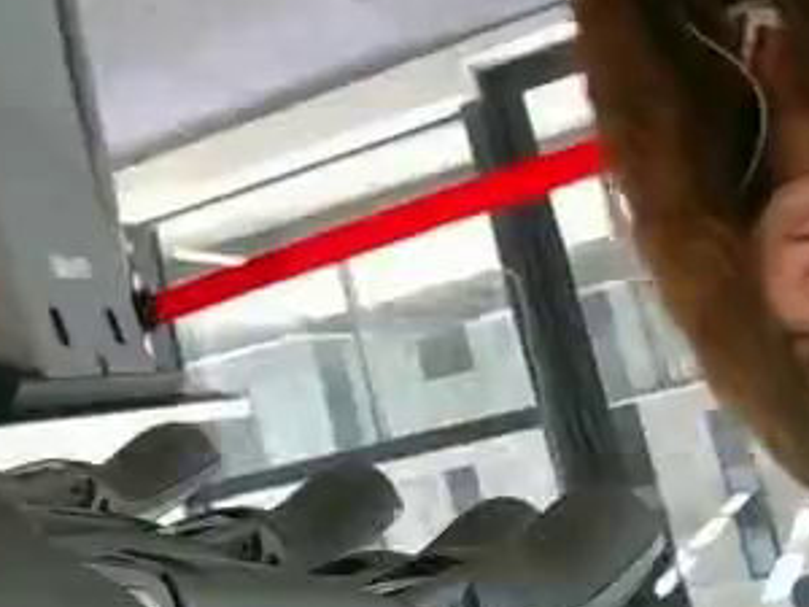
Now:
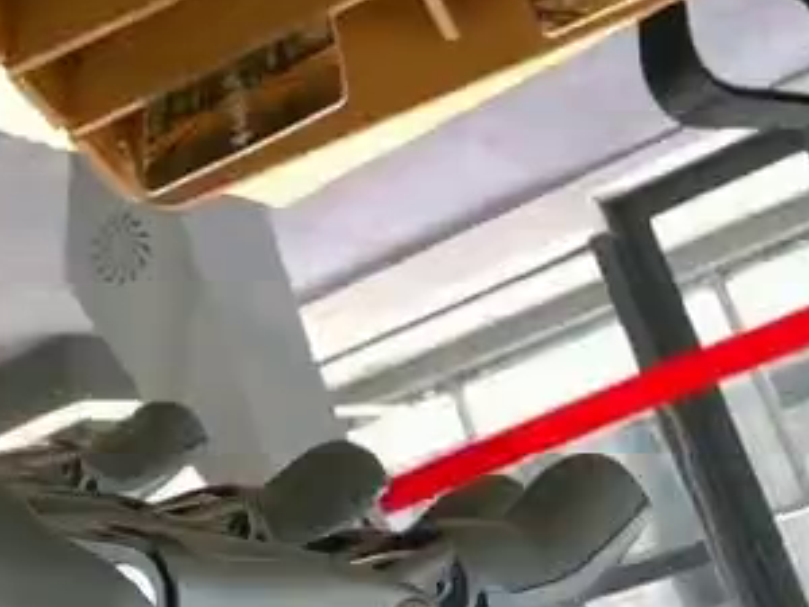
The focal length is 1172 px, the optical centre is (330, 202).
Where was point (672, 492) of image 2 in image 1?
[508, 355]
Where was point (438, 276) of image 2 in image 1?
[307, 124]
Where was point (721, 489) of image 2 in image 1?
[557, 357]
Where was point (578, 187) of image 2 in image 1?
[452, 54]
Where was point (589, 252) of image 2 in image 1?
[457, 120]
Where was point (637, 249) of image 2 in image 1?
[507, 121]
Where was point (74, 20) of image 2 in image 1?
out of view
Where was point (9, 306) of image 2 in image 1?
out of view
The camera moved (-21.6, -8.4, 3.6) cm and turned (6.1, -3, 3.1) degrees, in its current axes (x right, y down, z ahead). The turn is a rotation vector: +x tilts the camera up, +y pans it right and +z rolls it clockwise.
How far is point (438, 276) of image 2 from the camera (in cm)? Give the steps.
Same point in image 1: (307, 124)
Lens distortion: small
With the camera's turn undone = (307, 124) rotated by (-6.1, 3, -3.1) degrees = (368, 249)
Parallax in x = 368 - 438 = -70 px
Pixels from centre = 368 - 330 = 38 px
Depth = (focal length * move right - pixels from centre * move ahead) / parallax = (1172 * (-21.6) - 38 * 3.6) / (-70) = (-25315.2 - 136.8) / (-70) = -25452 / (-70) = 363.6 cm
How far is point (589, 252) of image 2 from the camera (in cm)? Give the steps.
Same point in image 1: (457, 120)
Lens distortion: small
With the camera's turn undone = (457, 120) rotated by (-6.1, 3, -3.1) degrees = (518, 236)
Parallax in x = 518 - 589 = -71 px
Pixels from centre = 518 - 330 = 188 px
Depth = (focal length * move right - pixels from centre * move ahead) / parallax = (1172 * (-21.6) - 188 * 3.6) / (-71) = (-25315.2 - 676.8) / (-71) = -25992 / (-71) = 366.1 cm
